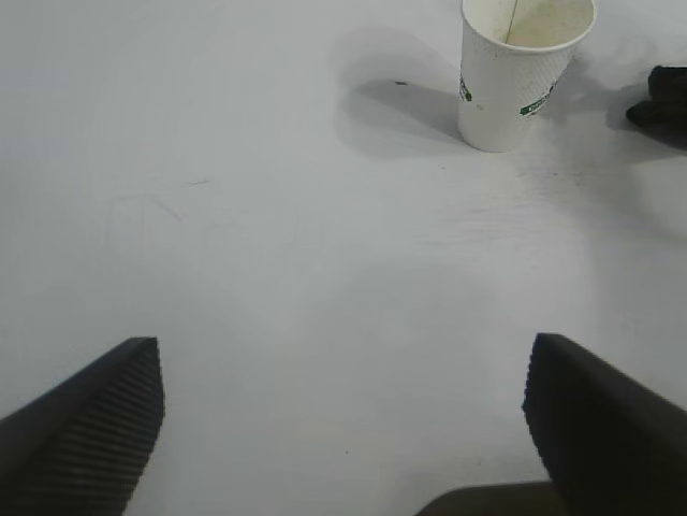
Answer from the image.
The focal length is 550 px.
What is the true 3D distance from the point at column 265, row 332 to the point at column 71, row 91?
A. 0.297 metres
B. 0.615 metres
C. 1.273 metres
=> A
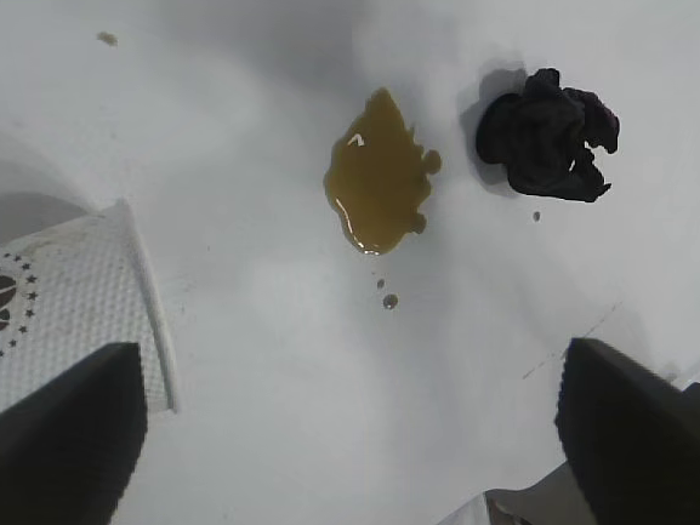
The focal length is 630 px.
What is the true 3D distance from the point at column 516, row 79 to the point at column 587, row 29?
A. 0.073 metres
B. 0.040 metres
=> A
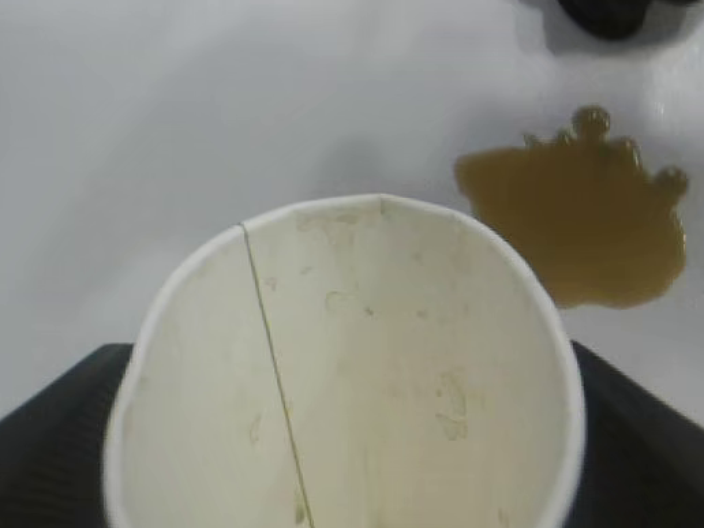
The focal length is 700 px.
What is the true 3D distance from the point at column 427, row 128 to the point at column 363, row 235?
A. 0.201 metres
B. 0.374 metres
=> A
